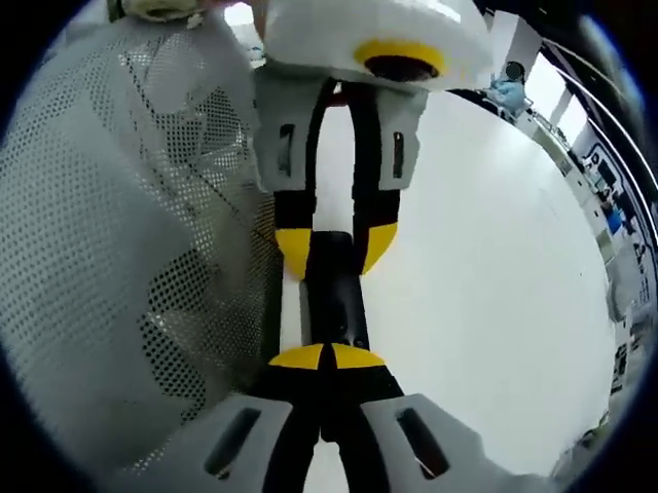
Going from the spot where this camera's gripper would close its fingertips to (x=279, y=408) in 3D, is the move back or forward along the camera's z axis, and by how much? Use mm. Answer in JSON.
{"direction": "back", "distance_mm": 76}

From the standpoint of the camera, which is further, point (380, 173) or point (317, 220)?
point (317, 220)

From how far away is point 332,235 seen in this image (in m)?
0.165

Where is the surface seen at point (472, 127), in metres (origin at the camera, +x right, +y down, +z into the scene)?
(0.353, -0.289, 0.379)

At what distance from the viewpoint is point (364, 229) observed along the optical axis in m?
0.134

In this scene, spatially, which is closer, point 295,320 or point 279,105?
point 279,105

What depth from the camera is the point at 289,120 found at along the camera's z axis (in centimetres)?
8.8

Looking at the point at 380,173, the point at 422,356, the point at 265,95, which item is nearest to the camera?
the point at 265,95

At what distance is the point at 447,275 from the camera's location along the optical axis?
0.178 metres

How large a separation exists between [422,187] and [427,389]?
0.211 metres

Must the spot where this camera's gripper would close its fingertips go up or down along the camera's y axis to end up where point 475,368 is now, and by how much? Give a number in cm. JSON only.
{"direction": "down", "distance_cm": 5.4}

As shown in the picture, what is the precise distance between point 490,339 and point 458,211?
150 mm

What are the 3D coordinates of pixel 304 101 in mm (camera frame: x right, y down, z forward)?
(-10, -68, 84)

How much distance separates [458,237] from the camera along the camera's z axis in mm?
201

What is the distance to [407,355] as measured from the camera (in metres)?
0.141

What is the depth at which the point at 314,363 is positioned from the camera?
0.275ft

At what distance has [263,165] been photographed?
9.9 centimetres

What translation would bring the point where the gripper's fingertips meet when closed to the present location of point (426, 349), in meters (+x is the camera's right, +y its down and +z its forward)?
(0.067, 0.026, 0.016)

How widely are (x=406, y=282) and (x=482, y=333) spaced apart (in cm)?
9.7

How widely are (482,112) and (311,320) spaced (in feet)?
2.791

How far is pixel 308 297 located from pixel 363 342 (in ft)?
0.159

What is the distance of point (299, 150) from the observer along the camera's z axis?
0.098 m

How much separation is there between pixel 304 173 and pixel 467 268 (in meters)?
0.181

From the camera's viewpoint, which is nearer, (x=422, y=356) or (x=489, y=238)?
(x=422, y=356)

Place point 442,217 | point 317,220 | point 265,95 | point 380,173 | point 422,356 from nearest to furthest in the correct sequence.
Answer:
point 265,95, point 380,173, point 422,356, point 317,220, point 442,217

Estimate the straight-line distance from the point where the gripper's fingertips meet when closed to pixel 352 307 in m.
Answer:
0.020

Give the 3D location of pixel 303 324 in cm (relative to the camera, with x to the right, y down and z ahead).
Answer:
(-1.6, 5.4, 14.2)
